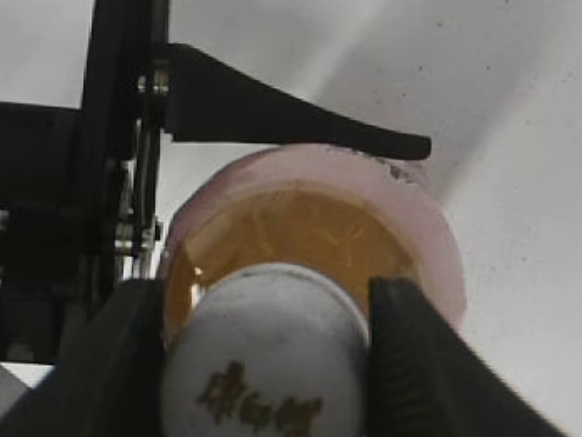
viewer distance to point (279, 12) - 31.9 cm
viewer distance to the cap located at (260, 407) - 11.3 cm
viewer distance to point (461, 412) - 8.4 cm
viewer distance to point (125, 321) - 10.2 cm
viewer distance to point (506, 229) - 31.7 cm
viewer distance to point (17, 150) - 18.6 cm
